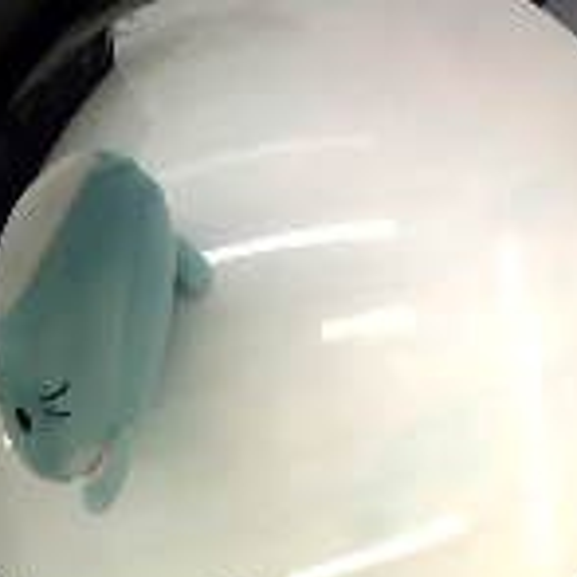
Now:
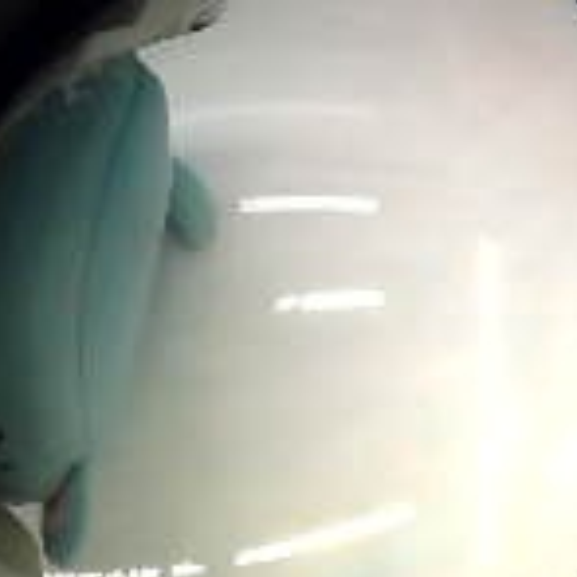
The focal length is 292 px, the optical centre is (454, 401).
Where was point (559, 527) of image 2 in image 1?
[572, 460]
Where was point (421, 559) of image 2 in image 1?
[428, 475]
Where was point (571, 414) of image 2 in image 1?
[561, 342]
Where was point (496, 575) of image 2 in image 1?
[510, 505]
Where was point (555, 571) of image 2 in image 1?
out of view
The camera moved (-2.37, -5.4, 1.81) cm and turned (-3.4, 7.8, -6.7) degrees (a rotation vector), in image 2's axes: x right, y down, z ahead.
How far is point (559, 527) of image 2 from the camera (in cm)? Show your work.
In image 1: (572, 460)
Lens distortion: too large to triangulate
Depth ≈ 20.0 cm
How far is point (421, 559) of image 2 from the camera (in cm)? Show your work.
In image 1: (428, 475)
Lens distortion: too large to triangulate
Depth ≈ 14.1 cm
